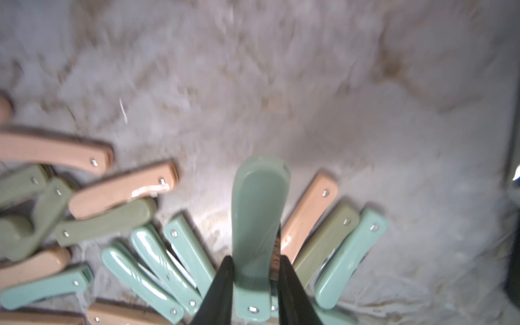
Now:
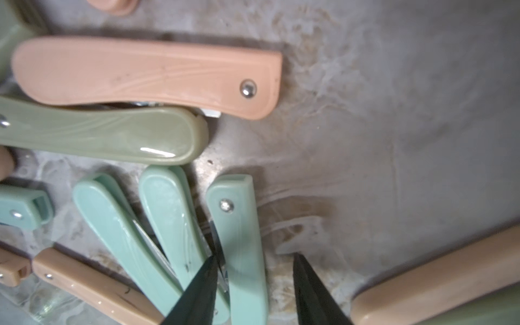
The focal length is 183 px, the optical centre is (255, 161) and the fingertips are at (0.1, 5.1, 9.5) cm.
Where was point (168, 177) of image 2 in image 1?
[143, 230]
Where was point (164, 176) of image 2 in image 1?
[141, 230]
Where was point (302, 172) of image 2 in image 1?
[204, 203]
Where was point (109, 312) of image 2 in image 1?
out of view
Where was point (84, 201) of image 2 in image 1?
[108, 259]
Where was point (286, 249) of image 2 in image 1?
[218, 245]
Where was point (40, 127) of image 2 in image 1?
[82, 230]
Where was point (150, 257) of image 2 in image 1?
[149, 280]
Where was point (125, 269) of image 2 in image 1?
[138, 293]
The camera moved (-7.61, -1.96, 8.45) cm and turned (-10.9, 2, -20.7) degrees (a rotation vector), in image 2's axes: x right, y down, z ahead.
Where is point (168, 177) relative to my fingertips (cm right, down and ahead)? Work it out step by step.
Same point in image 1: (143, 230)
Lens distortion: small
Without the rotation = (143, 230) rotated by (10.9, -2, 20.7) degrees = (127, 150)
Disparity in x = 127 − 168 = -41 px
Pixels from centre = 127 − 255 = -128 px
Depth = (focal length × move right − pixels from centre × move ahead) ÷ disparity = (183 × (-7.61) − (-128) × 8.45) ÷ (-41) = (-1392.63 − (-1081.6)) ÷ (-41) = -311.03 ÷ (-41) = 7.6 cm
Right of the camera = (x − centre x) × depth ÷ focal length = (168 − 255) × 7.6 ÷ 183 = -3.6 cm
Down from the camera = (y − centre y) × depth ÷ focal length = (177 − 161) × 7.6 ÷ 183 = 0.7 cm
Offset = (right, down, depth) − fingertips = (-3.6, 0.7, 7.6) − (0.1, 5.1, 9.5) = (-3.7, -4.4, -1.9) cm
Between the fingers? no
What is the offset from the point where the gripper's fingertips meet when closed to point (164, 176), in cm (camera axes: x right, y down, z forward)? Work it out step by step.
Same point in image 1: (141, 230)
Lens distortion: small
Without the rotation = (141, 230) rotated by (10.9, -2, 20.7) degrees = (125, 150)
Disparity in x = 125 − 164 = -39 px
Pixels from centre = 125 − 255 = -130 px
Depth = (focal length × move right − pixels from centre × move ahead) ÷ disparity = (183 × (-7.61) − (-130) × 8.45) ÷ (-39) = (-1392.63 − (-1098.5)) ÷ (-39) = -294.13 ÷ (-39) = 7.5 cm
Right of the camera = (x − centre x) × depth ÷ focal length = (164 − 255) × 7.5 ÷ 183 = -3.7 cm
Down from the camera = (y − centre y) × depth ÷ focal length = (176 − 161) × 7.5 ÷ 183 = 0.6 cm
Offset = (right, down, depth) − fingertips = (-3.7, 0.6, 7.5) − (0.1, 5.1, 9.5) = (-3.8, -4.5, -2.0) cm
Between the fingers? no
